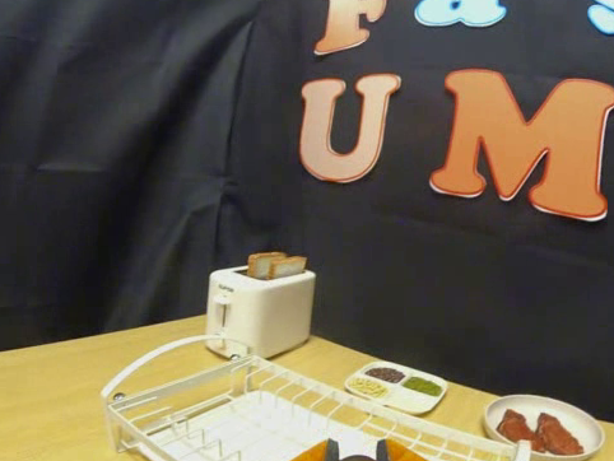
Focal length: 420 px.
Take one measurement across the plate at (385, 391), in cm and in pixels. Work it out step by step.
Real size ≈ 14.7 cm
Edge pixels: (353, 373), (440, 400)
Size in the image = √((440 − 353)² + (400 − 373)²) = 91 px
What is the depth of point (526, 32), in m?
0.664
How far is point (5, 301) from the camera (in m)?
0.709
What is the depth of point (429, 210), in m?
0.812
